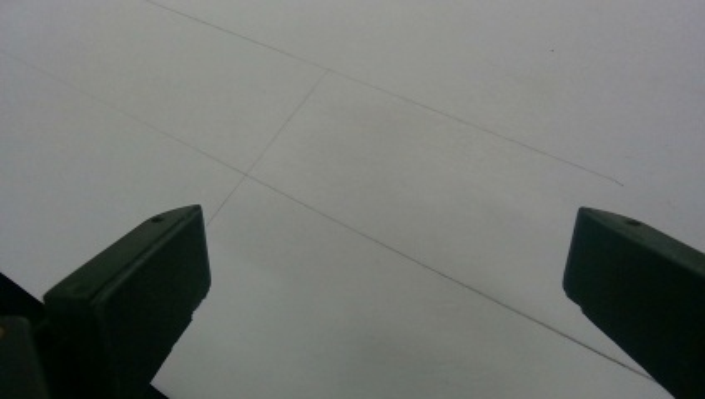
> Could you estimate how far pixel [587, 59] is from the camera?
239 mm
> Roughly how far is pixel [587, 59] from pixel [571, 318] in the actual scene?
174 mm
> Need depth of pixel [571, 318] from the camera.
169 mm
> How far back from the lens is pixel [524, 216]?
192 mm
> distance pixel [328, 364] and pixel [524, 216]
125 mm
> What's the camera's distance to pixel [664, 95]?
224 mm
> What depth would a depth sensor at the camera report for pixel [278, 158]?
214 mm
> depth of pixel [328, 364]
164 mm
